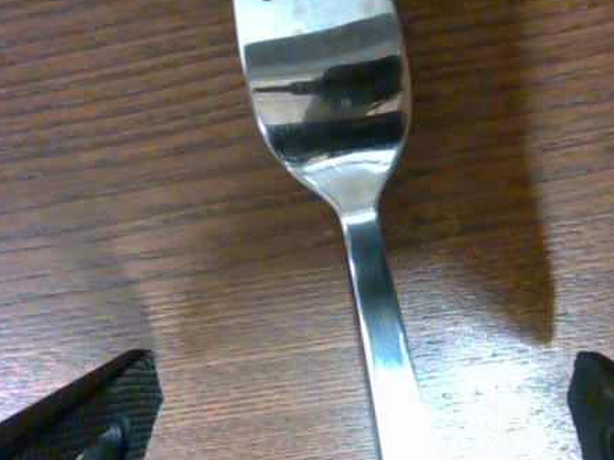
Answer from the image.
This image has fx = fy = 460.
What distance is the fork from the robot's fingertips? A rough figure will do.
0.07 meters.
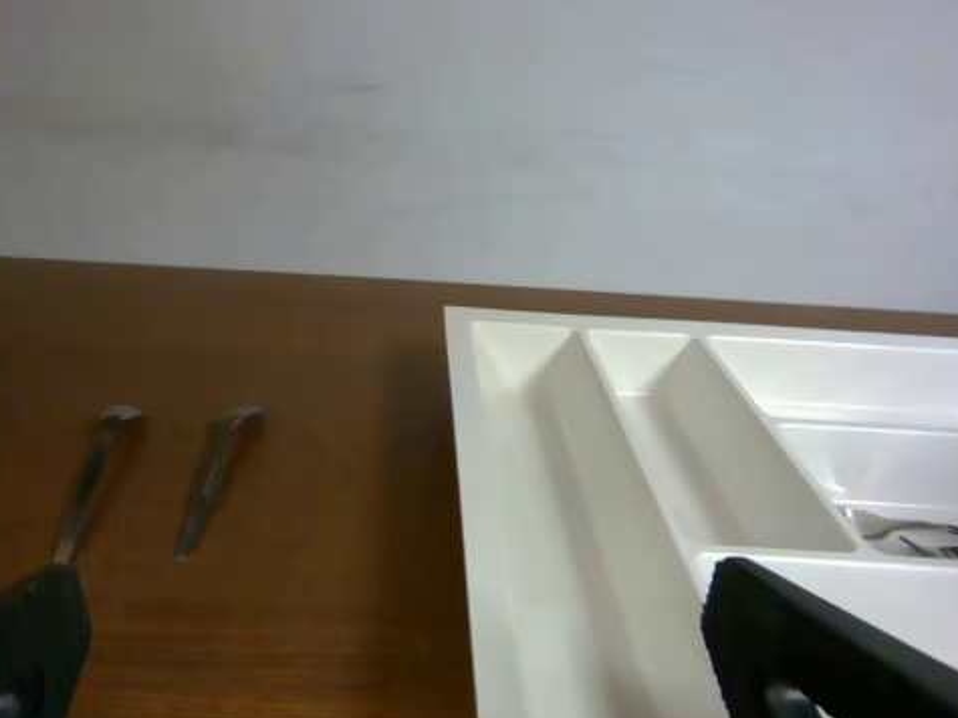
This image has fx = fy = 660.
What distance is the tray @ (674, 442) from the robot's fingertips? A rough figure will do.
0.38 meters.
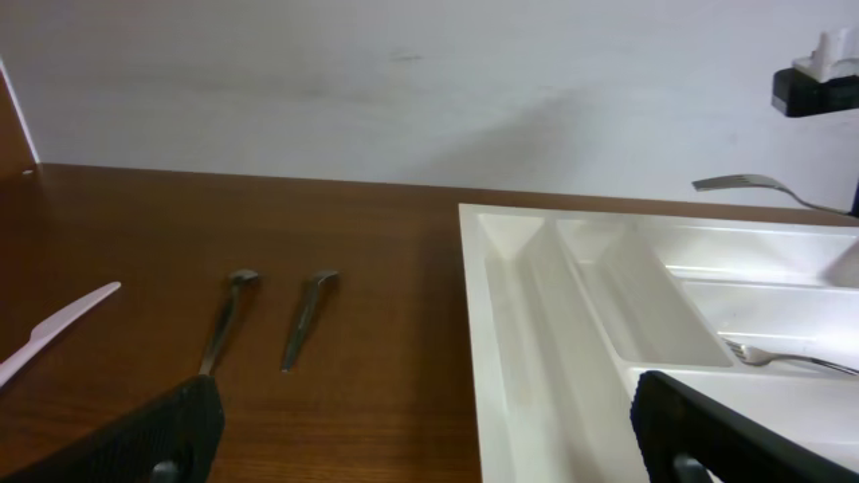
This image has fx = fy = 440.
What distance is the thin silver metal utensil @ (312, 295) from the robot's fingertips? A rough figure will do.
0.32 meters.
